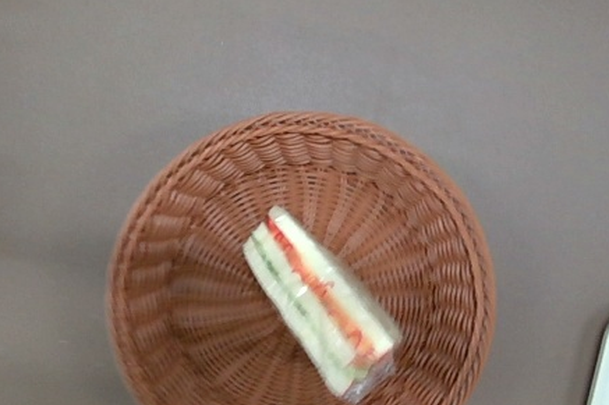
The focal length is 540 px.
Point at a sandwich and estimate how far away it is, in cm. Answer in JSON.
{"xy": [318, 302], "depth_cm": 36.3}
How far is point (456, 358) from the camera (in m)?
0.427
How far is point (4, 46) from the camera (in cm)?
43.4
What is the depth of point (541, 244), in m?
0.464
